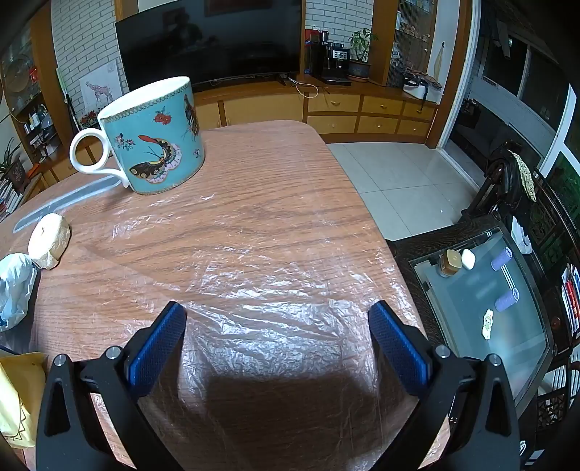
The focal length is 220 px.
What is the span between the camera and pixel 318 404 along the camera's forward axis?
0.09 meters

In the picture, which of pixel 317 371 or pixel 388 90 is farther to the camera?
pixel 388 90

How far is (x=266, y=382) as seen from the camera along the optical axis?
0.09 m

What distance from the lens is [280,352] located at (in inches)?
4.00

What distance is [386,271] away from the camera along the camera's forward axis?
0.13 m

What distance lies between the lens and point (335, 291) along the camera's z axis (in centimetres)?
12.1

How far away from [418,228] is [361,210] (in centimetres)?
128.7

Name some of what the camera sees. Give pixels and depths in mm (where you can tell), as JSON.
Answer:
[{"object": "wrapped bun", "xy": [48, 241]}, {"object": "plastic-covered tabletop", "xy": [254, 224], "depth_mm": 149}]

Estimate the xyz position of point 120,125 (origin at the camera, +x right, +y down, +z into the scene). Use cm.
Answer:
(-11.3, -8.4, 11.1)

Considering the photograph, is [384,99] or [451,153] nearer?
[384,99]

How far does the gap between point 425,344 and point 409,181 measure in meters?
1.73

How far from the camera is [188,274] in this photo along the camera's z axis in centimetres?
12.7

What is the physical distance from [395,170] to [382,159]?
0.525ft

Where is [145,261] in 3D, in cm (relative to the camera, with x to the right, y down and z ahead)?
(-9.1, 1.2, 13.2)

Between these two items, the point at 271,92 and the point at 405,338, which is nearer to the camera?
the point at 405,338

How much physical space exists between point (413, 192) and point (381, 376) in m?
1.62

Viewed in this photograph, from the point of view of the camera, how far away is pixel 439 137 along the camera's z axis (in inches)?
66.01

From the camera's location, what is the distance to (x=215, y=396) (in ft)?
0.29
